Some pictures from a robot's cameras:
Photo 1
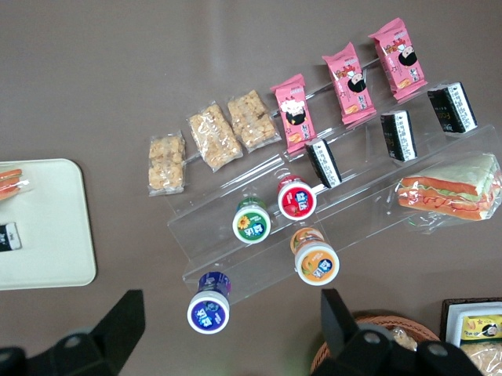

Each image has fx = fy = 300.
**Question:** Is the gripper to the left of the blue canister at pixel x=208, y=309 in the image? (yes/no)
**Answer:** no

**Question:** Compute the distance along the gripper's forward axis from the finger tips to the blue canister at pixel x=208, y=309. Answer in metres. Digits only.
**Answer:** 0.225

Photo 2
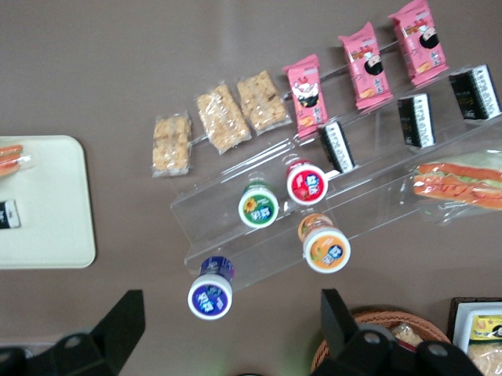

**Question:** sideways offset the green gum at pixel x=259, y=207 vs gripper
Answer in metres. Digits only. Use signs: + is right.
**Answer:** 0.015

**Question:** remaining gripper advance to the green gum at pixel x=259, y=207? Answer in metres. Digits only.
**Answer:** 0.266

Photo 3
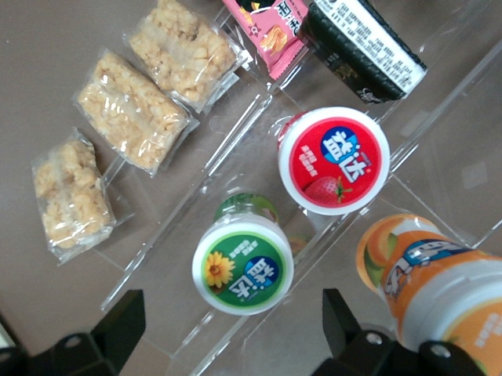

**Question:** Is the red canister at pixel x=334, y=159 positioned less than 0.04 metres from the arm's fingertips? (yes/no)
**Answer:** no

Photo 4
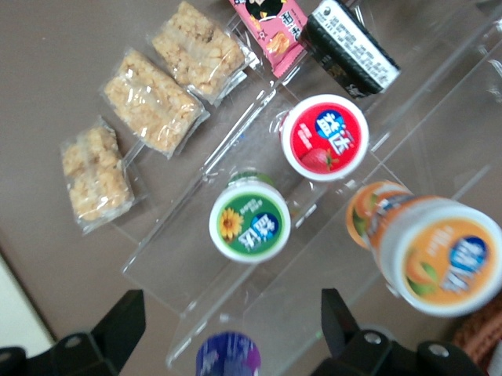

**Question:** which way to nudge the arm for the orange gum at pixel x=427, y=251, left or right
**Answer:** right

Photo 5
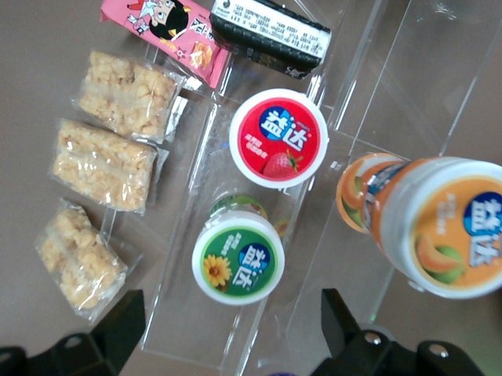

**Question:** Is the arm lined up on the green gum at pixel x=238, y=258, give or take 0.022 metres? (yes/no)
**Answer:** yes

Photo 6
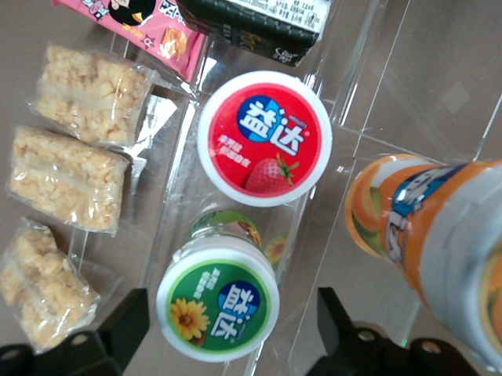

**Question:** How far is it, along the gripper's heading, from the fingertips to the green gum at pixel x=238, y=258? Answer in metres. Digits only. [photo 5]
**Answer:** 0.023

